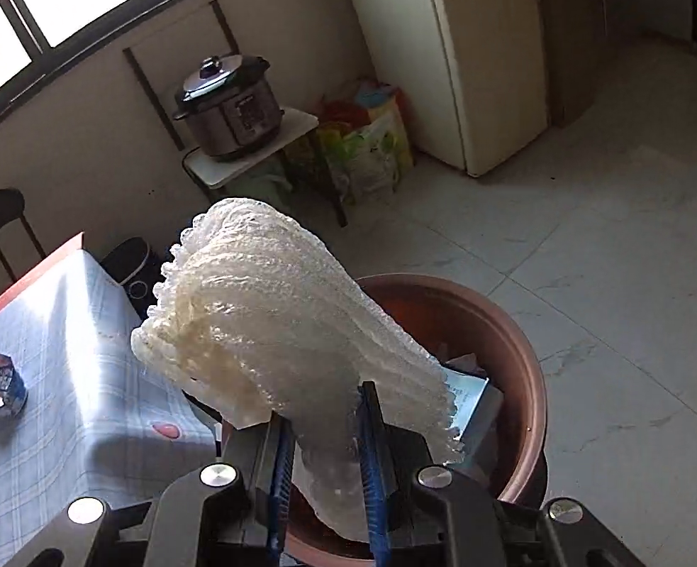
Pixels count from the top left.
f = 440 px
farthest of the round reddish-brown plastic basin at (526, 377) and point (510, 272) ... Point (510, 272)
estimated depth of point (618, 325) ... 1001 millimeters
